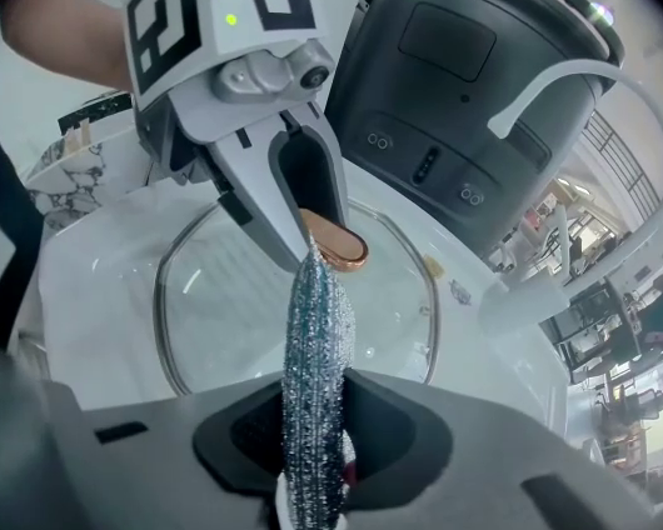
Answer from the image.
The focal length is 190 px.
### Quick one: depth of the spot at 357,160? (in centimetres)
It's 42 centimetres away.

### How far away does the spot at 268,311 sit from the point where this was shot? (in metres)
About 0.19 metres.

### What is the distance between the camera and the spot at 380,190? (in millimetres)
Maybe 307 millimetres.

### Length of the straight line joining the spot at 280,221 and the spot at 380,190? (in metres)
About 0.26 metres apart.

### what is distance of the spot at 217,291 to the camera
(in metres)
0.18 metres.

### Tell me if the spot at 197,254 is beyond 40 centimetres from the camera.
no

